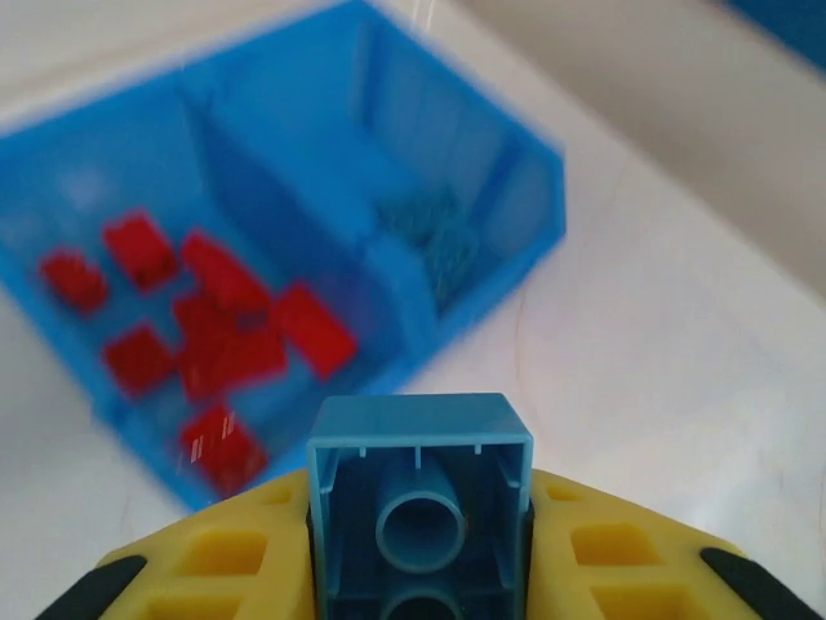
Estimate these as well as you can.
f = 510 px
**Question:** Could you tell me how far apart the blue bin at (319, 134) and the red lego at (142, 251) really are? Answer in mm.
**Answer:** They're about 188 mm apart.

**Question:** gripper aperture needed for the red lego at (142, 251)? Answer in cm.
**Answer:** Roughly 3.2 cm.

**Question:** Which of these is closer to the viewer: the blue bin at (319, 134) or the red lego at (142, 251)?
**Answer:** The red lego is nearer the lens.

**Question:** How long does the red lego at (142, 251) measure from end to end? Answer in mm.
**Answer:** I'd say 48 mm.

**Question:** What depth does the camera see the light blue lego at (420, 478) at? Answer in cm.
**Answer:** Roughly 7.2 cm from the viewpoint.

